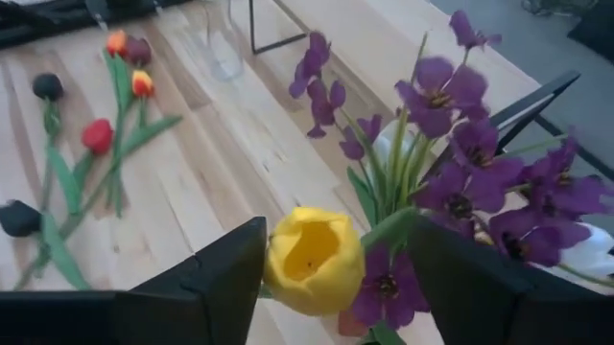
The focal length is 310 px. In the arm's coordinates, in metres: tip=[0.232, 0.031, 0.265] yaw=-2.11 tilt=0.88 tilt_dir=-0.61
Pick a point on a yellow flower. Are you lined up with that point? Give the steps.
Yellow flower: at (313, 259)
Spot straight below the gripper: (337, 226)
Error right in the image ≈ -0.009 m
Error up in the image ≈ -0.011 m
Image right, in the arm's axes = (cos(yaw), sin(yaw)) = (cos(-2.11), sin(-2.11)) = (-0.513, -0.858)
Image up, in the arm's axes = (-sin(yaw), cos(yaw)) = (0.858, -0.513)
Move = error right · image right + error up · image up = -0.009 · (-0.513, -0.858) + (-0.011) · (0.858, -0.513) = (-0.005, 0.013) m
Target = tip + move = (0.232, 0.031) + (-0.005, 0.013) = (0.227, 0.044) m
Length of the move = √((-0.005)² + 0.013²) = 0.014 m
Lined up (within 0.02 m)? 0.014 < 0.02, so yes
